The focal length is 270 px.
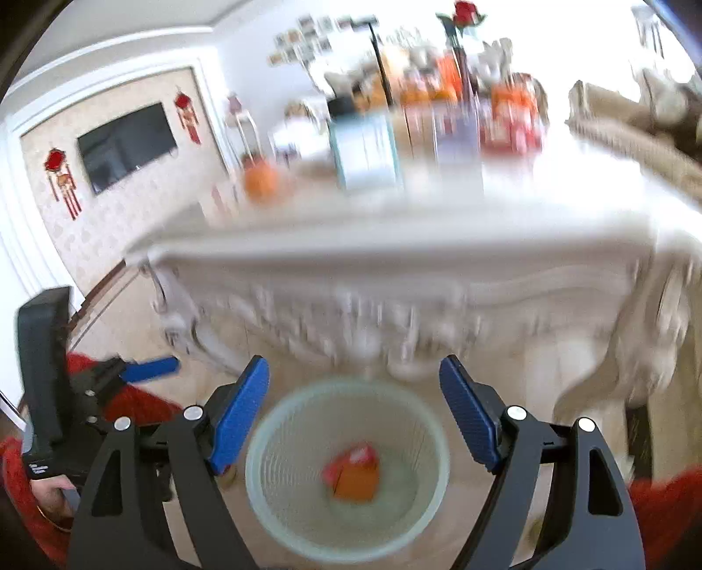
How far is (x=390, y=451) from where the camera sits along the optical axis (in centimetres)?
44.1

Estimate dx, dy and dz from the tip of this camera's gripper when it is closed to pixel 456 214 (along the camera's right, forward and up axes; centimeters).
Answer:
(5.8, 1.6, 7.9)

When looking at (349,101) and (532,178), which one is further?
(349,101)

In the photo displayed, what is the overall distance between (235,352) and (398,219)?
1.573 ft

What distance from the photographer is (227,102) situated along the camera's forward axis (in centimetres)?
277.4

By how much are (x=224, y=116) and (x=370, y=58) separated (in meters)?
2.320

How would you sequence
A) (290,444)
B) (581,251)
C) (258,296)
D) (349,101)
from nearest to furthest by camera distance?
1. (581,251)
2. (258,296)
3. (290,444)
4. (349,101)

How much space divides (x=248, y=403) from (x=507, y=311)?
21.7cm

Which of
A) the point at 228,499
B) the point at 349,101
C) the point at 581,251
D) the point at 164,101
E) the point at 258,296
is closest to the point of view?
the point at 581,251

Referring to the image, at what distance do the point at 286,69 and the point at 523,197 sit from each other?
3.617 meters

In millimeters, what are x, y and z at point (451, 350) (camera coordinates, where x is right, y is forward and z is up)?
(96, 252, -62)

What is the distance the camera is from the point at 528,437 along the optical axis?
0.060 m

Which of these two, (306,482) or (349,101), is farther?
(349,101)

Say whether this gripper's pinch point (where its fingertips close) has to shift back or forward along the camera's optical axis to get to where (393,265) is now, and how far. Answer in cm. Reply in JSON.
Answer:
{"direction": "forward", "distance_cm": 6.7}

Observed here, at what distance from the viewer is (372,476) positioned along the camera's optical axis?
1.277 feet

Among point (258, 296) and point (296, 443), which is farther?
point (296, 443)

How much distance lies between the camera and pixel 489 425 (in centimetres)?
7.1

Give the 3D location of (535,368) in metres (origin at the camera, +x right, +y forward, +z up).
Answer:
(0.418, 0.504, -0.187)

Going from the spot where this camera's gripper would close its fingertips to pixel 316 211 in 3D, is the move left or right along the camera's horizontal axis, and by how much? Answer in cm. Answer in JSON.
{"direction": "left", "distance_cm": 2.7}

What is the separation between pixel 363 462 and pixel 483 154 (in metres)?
0.493

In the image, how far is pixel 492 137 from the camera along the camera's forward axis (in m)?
0.214

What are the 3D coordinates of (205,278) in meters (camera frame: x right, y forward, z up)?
(-0.204, 0.325, 0.013)

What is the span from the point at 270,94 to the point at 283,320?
3636 millimetres

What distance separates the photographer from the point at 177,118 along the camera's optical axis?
2323 mm

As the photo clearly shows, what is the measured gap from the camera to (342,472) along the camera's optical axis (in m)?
0.399

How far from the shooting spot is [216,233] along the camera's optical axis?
0.220 m

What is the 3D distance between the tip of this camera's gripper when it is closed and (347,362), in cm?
19.0
